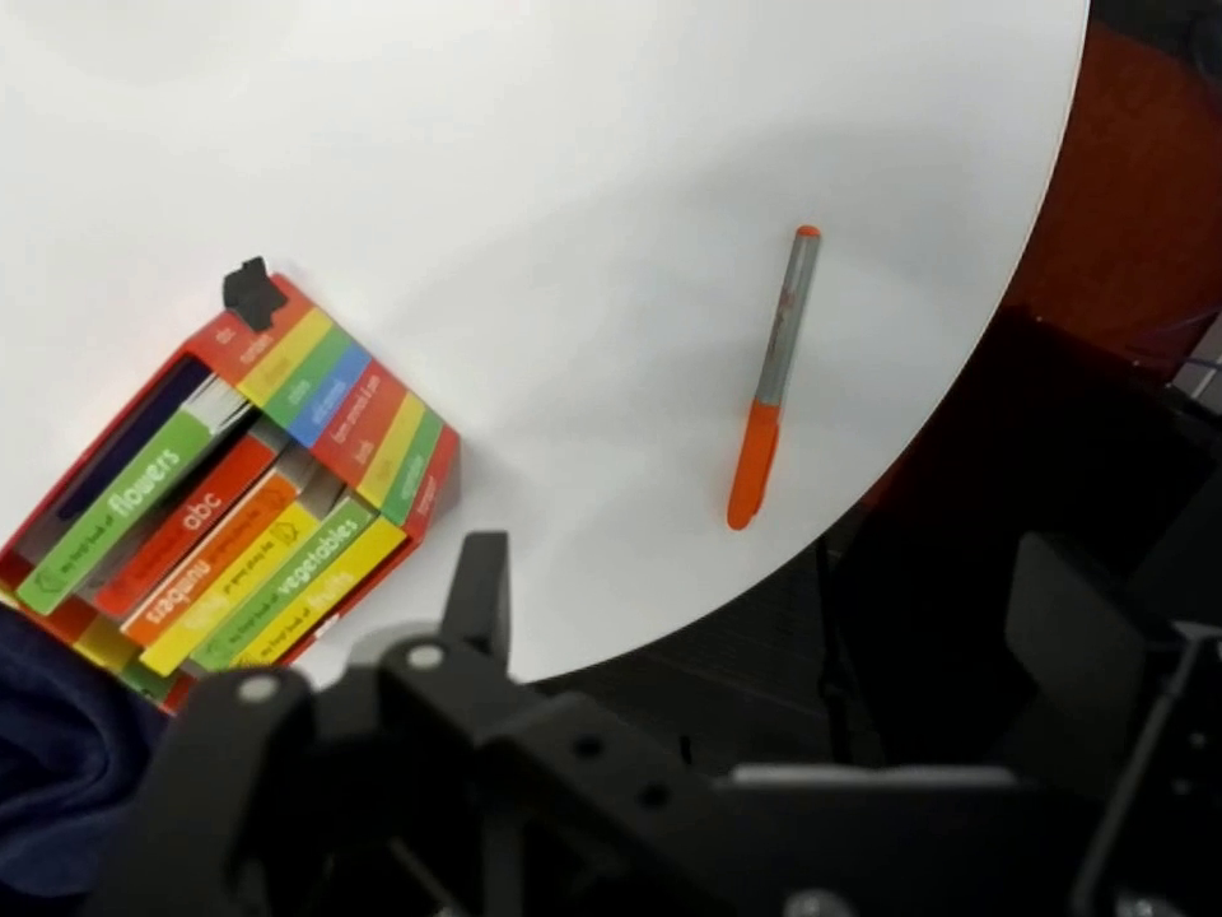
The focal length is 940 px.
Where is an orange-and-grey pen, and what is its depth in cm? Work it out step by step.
Position in the image: (759, 443)
Edge pixels: (739, 528), (809, 226)
Size in pixels = √((809 − 739)² + (528 − 226)²) = 310 px
True size ≈ 13.8 cm
Distance = focal length × true size ÷ size in pixels = 940 × 13.8 ÷ 310 = 41.8 cm
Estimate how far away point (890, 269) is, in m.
0.390
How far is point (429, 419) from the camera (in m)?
0.402
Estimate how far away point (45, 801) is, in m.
0.599
